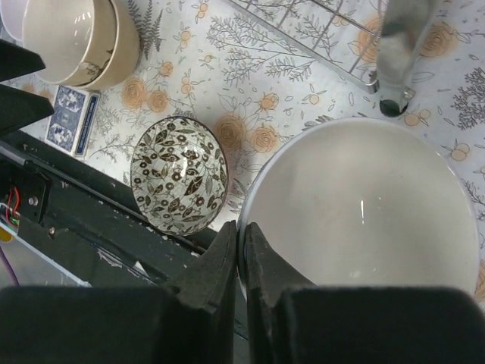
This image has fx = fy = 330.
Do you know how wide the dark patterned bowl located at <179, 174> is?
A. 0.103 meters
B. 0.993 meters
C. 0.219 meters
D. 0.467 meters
A.
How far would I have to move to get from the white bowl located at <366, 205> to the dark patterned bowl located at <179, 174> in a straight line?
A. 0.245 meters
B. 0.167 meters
A.
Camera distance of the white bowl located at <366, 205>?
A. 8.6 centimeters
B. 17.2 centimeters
B.
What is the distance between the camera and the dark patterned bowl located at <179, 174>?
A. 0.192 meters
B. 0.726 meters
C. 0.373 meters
C.
